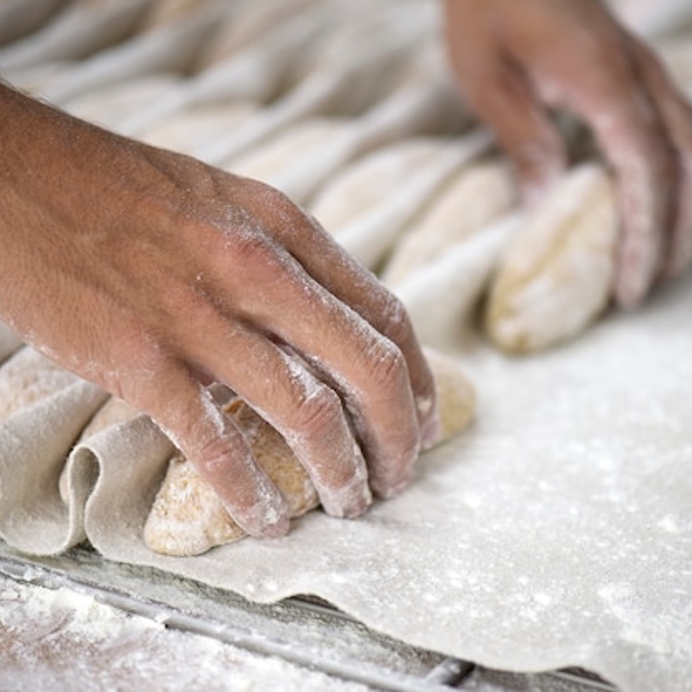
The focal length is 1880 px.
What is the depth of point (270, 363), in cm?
64.7
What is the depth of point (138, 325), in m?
0.641
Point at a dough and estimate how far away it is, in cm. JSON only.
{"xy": [204, 510], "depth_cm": 67.3}
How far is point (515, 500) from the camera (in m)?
0.711
